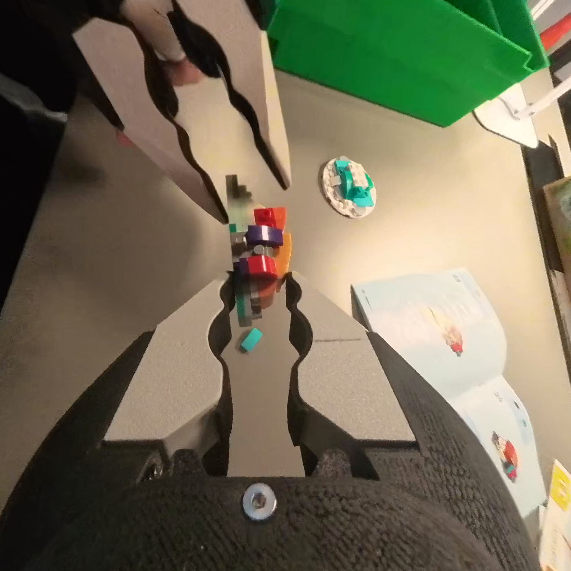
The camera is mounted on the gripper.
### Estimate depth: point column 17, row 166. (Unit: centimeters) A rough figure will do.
17 cm

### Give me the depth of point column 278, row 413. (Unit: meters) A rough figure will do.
0.20 m

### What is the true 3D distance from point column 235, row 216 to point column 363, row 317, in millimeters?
161 mm

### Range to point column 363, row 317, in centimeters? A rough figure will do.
26 cm

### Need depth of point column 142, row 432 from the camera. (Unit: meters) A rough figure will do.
0.06 m

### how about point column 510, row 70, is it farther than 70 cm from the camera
Nope

